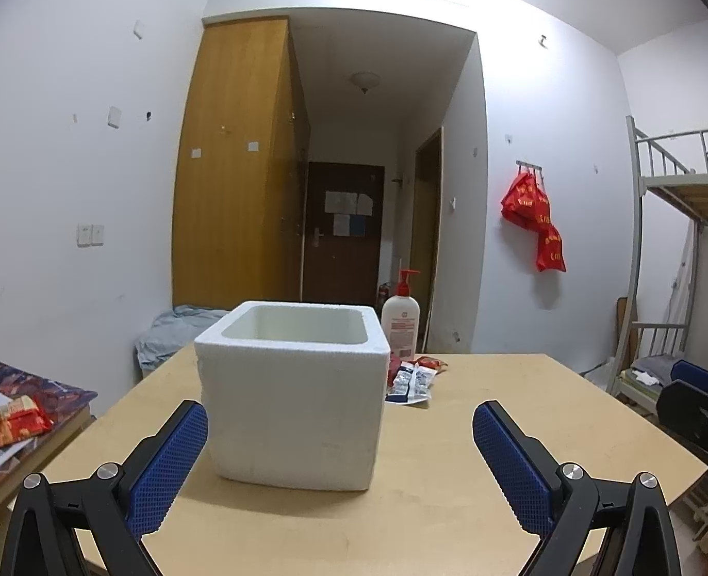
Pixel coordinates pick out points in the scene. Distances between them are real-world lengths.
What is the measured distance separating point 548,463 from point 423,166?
10.911 ft

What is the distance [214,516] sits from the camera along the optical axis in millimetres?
221

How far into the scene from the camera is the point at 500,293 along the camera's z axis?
5.865 feet

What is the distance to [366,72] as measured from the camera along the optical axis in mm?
2411

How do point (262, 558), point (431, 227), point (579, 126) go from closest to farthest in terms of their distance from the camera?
point (262, 558) → point (579, 126) → point (431, 227)

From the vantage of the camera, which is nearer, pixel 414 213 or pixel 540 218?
pixel 540 218

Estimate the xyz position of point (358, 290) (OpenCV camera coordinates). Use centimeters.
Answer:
(6.5, 3.3, 443.3)

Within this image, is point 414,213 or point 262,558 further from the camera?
point 414,213

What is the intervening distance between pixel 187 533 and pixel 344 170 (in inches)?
172.95

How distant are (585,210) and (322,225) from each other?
10.699 ft

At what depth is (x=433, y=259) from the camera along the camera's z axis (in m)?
2.786

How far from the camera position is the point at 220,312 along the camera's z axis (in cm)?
172.6

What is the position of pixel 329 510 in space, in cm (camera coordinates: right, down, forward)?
(-2.2, 21.6, 25.5)

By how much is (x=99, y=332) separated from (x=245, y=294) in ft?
2.935

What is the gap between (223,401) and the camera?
25.8cm

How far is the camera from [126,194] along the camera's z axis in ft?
3.810

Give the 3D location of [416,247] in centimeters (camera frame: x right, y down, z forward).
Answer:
(64.3, -41.9, 322.0)

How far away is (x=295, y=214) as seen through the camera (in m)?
3.224

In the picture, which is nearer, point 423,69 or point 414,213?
point 423,69

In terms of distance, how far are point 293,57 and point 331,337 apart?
8.180 ft

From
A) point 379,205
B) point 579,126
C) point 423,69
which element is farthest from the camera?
point 379,205

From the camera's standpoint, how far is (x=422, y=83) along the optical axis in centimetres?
251.0

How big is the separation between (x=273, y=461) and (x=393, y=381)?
0.304 metres
